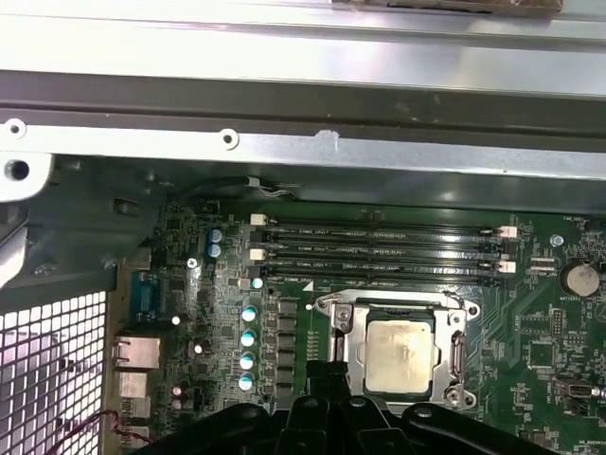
3D distance between the cpu cover near (352, 327) and the spot at pixel (379, 71) = 17.7 centimetres
the spot at pixel (336, 55) vs the cpu cover near (352, 327) nearer = The cpu cover near (352, 327)
the spot at pixel (184, 226)–the spot at pixel (201, 263) distance = 2.6 centimetres
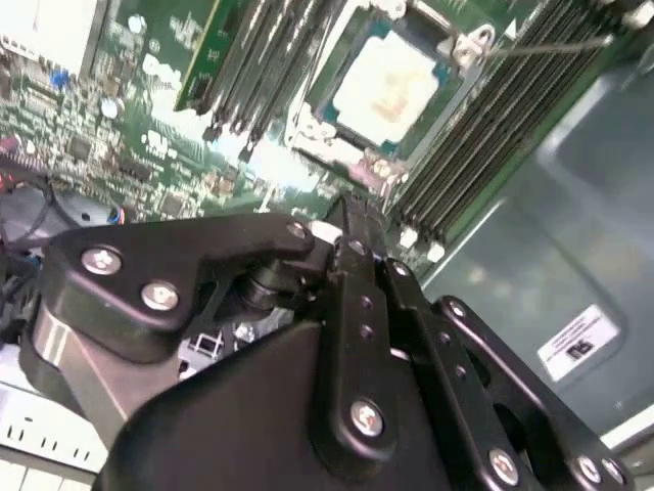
3D distance between the silvery cpu cover near (386, 88) and the spot at pixel (297, 235) = 12.2 centimetres
the spot at pixel (216, 452) vs the spot at pixel (369, 30) nearer = The spot at pixel (216, 452)
the spot at pixel (362, 181)–the spot at pixel (73, 56) distance = 15.8 centimetres
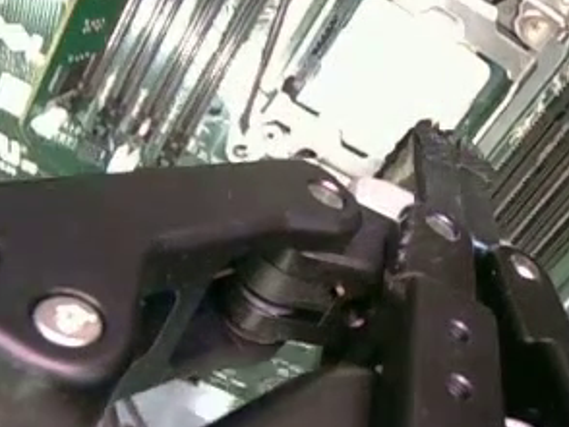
3D distance between the spot at pixel (467, 362) and the cpu near (386, 66) = 14.5 centimetres
the spot at pixel (360, 290) vs the spot at pixel (529, 136) nearer = The spot at pixel (360, 290)
the spot at pixel (360, 290)–the spot at pixel (242, 140) distance = 13.7 centimetres
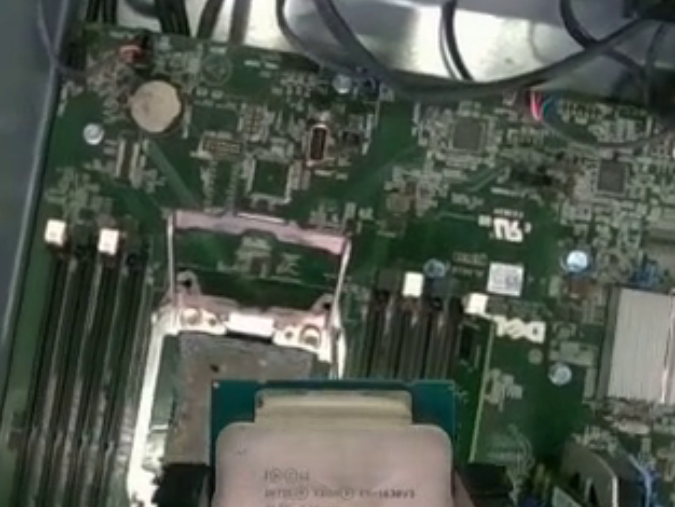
3D distance between the cpu cover near (257, 221) and the spot at pixel (315, 67) = 6.5 centimetres
the spot at pixel (436, 469)–the spot at pixel (162, 193) distance = 20.5 centimetres
